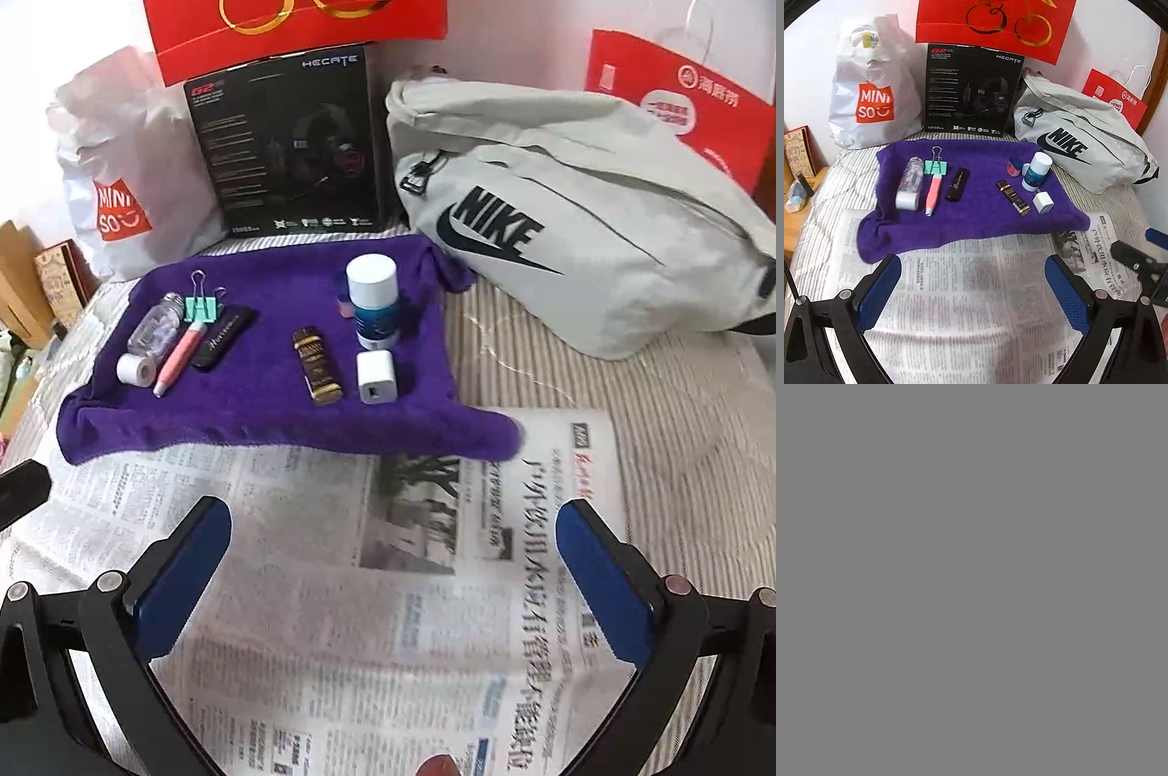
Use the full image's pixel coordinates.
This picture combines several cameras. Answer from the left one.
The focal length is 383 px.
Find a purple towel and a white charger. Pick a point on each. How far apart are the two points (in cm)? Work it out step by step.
Purple towel: at (263, 428), depth ≈ 25.4 cm
White charger: at (377, 377), depth ≈ 26.9 cm
Difference across the image ≈ 8.8 cm
Depth difference = 26.9 − 25.4 = 1.5 cm
Distance = √(difference across the image² + depth difference²) = √(8.8² + 1.5²) = 8.9 cm
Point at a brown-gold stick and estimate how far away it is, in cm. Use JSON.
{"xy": [318, 366], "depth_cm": 29.9}
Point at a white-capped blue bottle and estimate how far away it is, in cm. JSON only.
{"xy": [374, 307], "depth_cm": 27.7}
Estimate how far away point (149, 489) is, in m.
0.26
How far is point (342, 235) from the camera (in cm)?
43.9
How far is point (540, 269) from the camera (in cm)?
28.5
